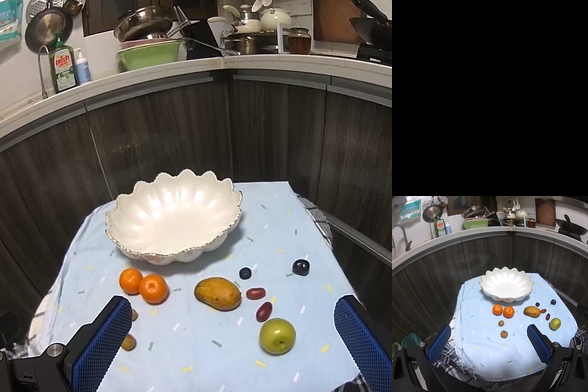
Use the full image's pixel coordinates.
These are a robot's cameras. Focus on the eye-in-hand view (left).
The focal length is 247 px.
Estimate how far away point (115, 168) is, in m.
0.640
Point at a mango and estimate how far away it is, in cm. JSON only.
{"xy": [217, 293], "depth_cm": 35.4}
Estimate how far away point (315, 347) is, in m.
0.297
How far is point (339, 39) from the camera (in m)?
0.751
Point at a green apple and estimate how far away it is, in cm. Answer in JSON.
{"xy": [277, 336], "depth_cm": 28.4}
